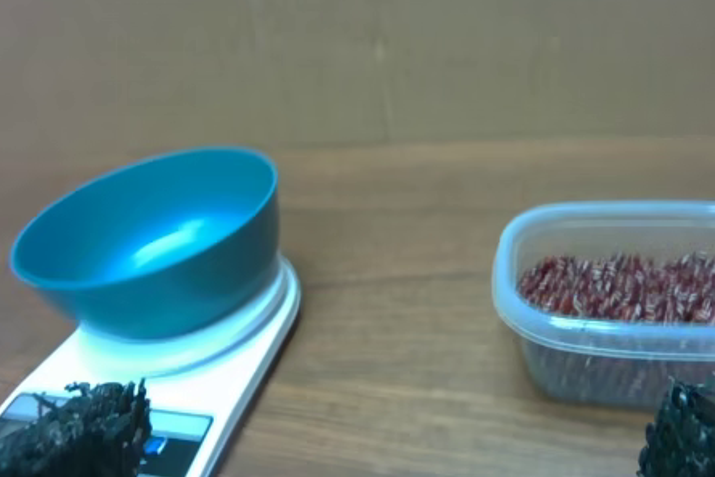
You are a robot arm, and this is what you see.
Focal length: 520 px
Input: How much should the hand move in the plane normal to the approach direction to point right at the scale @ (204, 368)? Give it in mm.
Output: It's 125 mm left and 145 mm down in the gripper's frame.
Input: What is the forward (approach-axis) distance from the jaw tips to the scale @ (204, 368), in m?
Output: About 0.180 m.
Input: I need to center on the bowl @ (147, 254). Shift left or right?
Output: It's left for the bowl @ (147, 254).
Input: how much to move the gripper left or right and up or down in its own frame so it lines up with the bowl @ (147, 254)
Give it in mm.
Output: In the tool frame, pointing the fingers straight at the bowl @ (147, 254) calls for a shift of 201 mm left and 119 mm down.
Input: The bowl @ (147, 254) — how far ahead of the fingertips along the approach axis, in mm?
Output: About 280 mm.
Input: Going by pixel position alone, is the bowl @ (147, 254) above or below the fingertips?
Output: In the frame, the bowl @ (147, 254) is above the fingertips.
